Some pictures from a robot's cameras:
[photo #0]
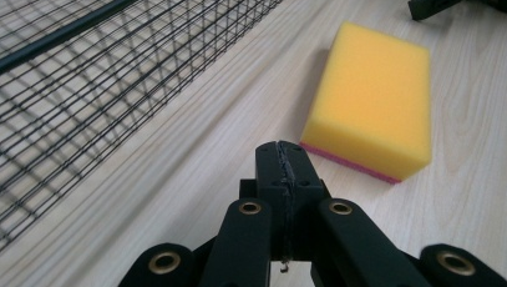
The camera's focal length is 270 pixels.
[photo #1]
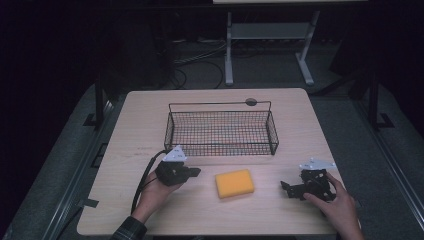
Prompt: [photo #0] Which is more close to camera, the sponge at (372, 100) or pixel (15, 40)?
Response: sponge at (372, 100)

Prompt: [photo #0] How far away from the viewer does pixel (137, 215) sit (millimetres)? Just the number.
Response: 142

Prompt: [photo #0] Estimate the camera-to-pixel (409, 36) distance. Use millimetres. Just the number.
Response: 261

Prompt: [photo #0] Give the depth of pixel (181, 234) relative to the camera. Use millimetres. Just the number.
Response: 140

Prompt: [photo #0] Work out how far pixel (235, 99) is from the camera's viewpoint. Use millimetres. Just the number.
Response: 192

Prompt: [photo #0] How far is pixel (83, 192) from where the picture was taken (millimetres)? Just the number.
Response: 144

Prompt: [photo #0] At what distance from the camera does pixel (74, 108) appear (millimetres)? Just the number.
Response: 170

